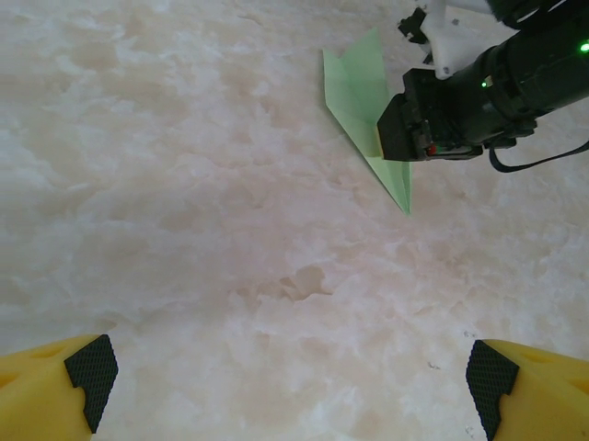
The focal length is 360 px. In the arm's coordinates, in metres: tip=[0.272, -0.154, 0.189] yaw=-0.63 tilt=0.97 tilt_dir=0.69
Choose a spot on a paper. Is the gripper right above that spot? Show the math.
Paper: pixel (359, 96)
Going straight down, the gripper lands at: (201, 386)
Error right in the picture: about 0.136 m
Error up in the picture: about 0.295 m
Picture right, in the arm's axes = (cos(yaw), sin(yaw)) = (cos(-0.63), sin(-0.63)) = (0.808, -0.589)
Picture up, in the arm's axes = (-sin(yaw), cos(yaw)) = (0.589, 0.808)
Move = error right * picture right + error up * picture up = 0.136 * (0.808, -0.589) + 0.295 * (0.589, 0.808) = (0.284, 0.158) m
Goal = tip + move = (0.272, -0.154) + (0.284, 0.158) = (0.556, 0.004) m
Distance to move = sqrt(0.284^2 + 0.158^2) = 0.325 m
Lined up (within 0.02 m)? 0.325 >= 0.02, so no
